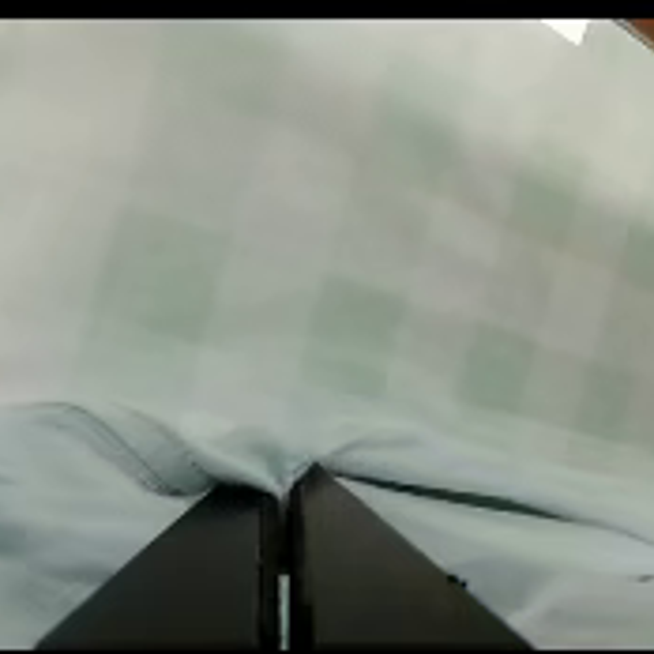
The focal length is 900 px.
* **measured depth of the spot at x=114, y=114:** 25.5cm
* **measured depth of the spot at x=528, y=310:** 36.6cm
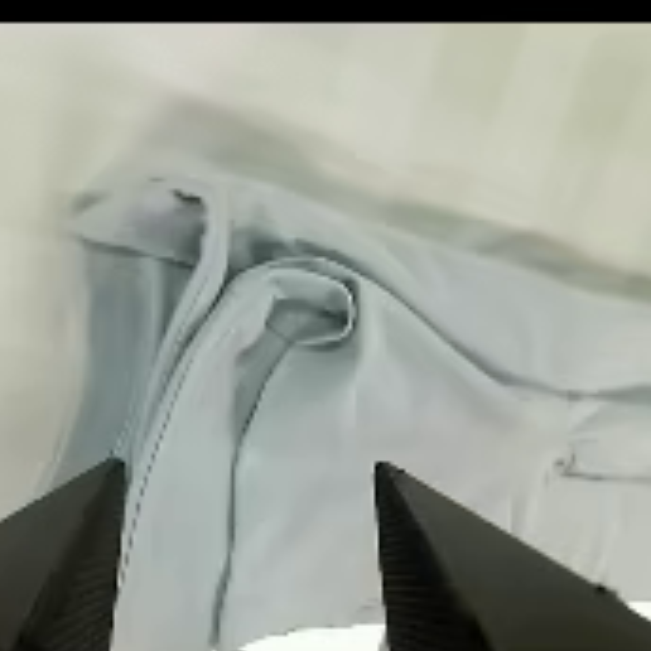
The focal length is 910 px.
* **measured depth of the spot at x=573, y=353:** 42.8cm
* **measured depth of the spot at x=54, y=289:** 28.3cm
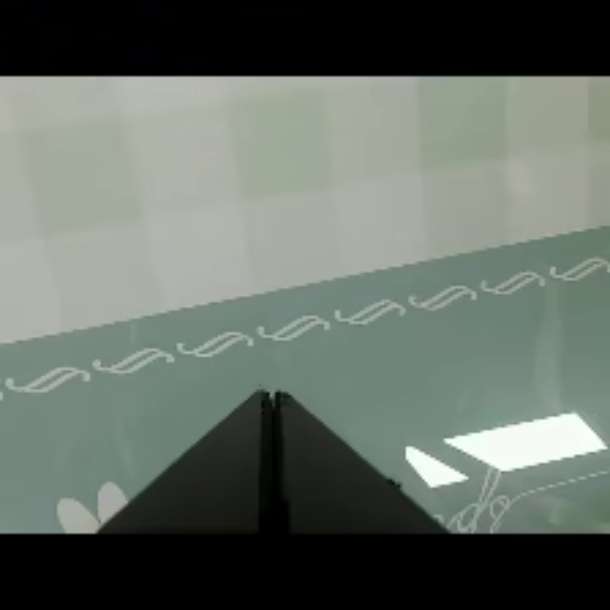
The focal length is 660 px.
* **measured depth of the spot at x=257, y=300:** 27.8cm
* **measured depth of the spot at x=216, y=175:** 25.9cm
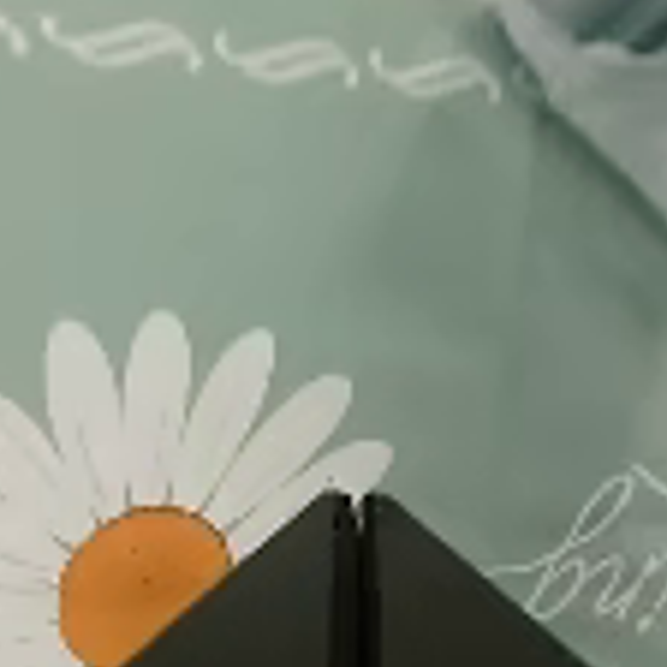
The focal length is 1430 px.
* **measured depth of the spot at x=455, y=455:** 32.7cm
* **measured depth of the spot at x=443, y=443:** 32.5cm
